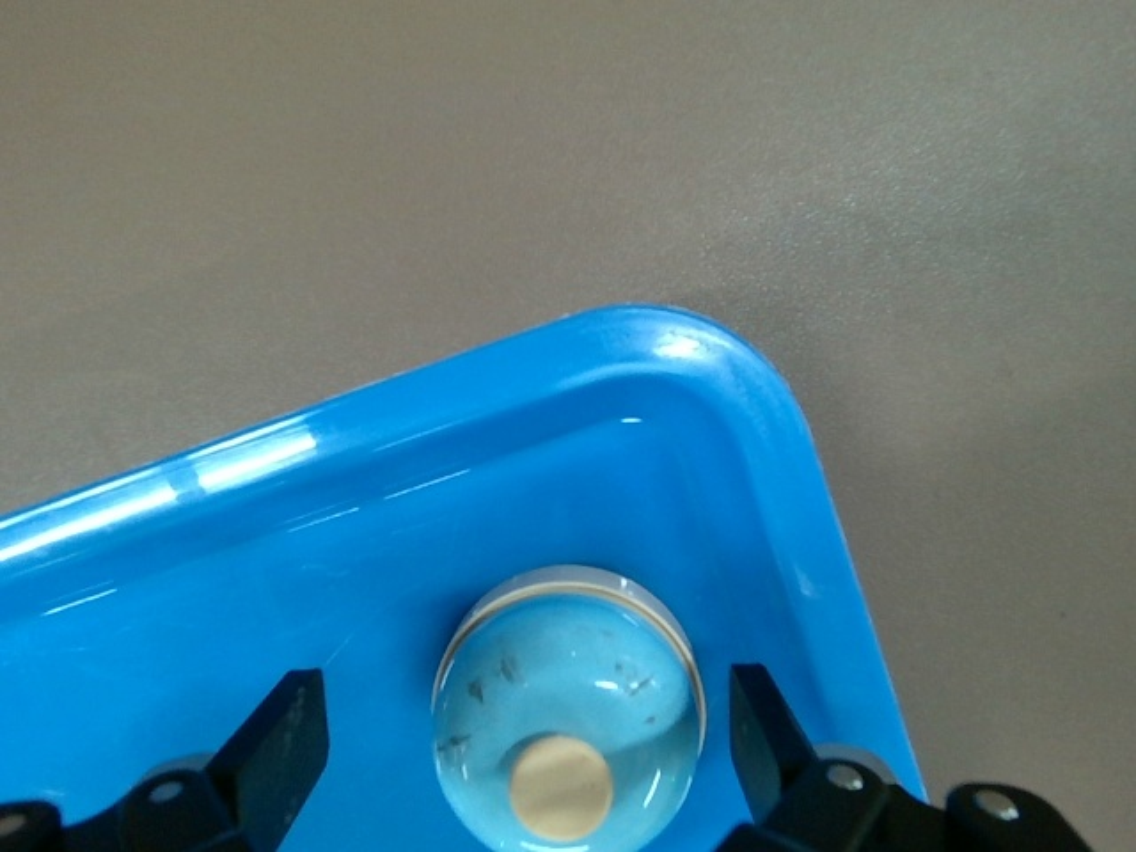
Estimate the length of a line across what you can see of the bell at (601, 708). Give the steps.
True size ≈ 6.0 cm
Opposite edges: (432, 708), (705, 708)
Apparent size = 705 - 432 = 273 px
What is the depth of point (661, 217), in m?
0.168
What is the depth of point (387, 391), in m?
0.138
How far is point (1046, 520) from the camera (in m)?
0.168
